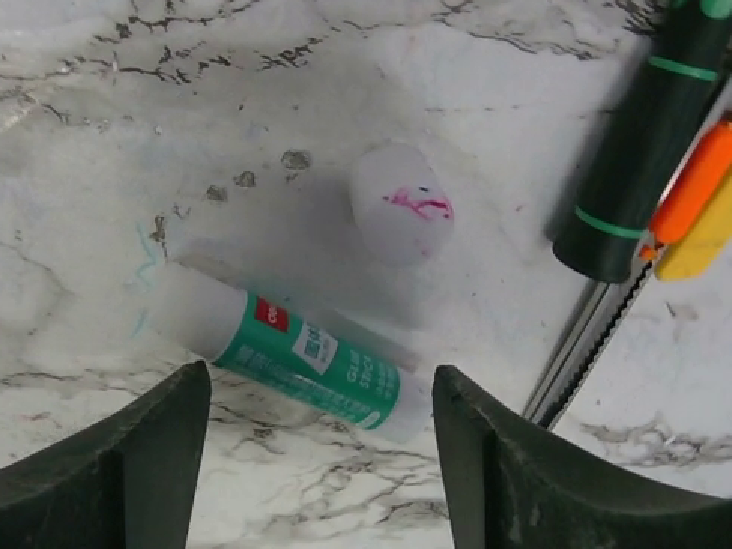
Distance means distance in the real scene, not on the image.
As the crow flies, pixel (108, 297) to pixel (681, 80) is 0.137 m.
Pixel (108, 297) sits 0.142 m from the camera.
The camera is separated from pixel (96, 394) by 0.157 m.
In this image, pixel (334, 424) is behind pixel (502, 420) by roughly 0.076 m.
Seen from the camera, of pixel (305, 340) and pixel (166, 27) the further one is pixel (305, 340).
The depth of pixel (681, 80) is 0.124 m.
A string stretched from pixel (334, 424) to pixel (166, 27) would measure 0.118 m.
